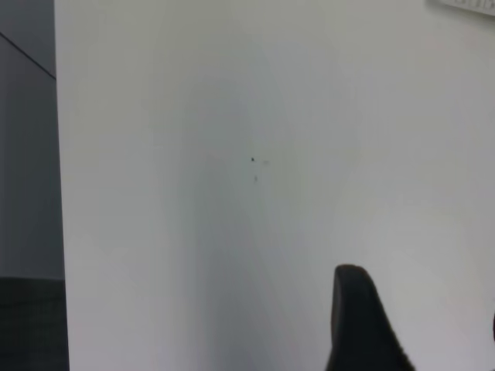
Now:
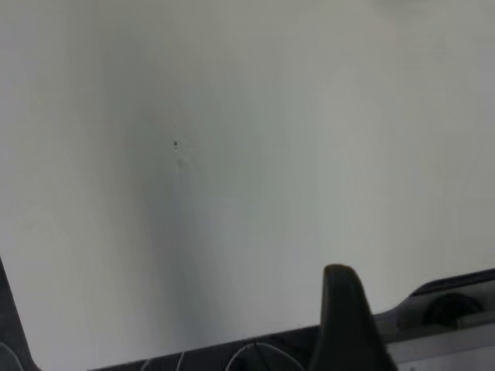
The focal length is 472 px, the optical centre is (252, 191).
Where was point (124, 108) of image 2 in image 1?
[214, 125]
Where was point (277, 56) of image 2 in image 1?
[363, 81]
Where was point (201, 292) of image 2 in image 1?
[269, 318]
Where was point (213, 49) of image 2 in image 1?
[302, 75]
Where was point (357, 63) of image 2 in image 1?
[446, 88]
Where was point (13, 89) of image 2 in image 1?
[119, 106]
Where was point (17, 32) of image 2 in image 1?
[131, 61]
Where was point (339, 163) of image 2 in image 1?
[429, 184]
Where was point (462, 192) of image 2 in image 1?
out of view
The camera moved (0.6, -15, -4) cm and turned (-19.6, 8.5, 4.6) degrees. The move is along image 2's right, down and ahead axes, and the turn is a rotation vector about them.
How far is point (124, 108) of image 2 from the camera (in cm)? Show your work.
Match in image 1: (214, 125)
Lens distortion: small
Corrected for the turn = (214, 125) rotated by (19.6, -8.5, -4.6) degrees = (119, -53)
Disparity in y = -53 − 108 = -161 px
Pixels from centre = -53 − 191 = -244 px
Depth = (focal length × move down − pixels from centre × move ahead) ÷ disparity = (472 × (-15) − (-244) × (-4)) ÷ (-161) = (-7080 − 976) ÷ (-161) = -8056 ÷ (-161) = 50.0 cm
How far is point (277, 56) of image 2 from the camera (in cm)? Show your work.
Match in image 1: (363, 81)
Lens distortion: small
Corrected for the turn = (363, 81) rotated by (19.6, -8.5, -4.6) degrees = (285, -114)
Disparity in y = -114 − 56 = -170 px
Pixels from centre = -114 − 191 = -305 px
Depth = (focal length × move down − pixels from centre × move ahead) ÷ disparity = (472 × (-15) − (-305) × (-4)) ÷ (-170) = (-7080 − 1220) ÷ (-170) = -8300 ÷ (-170) = 48.8 cm
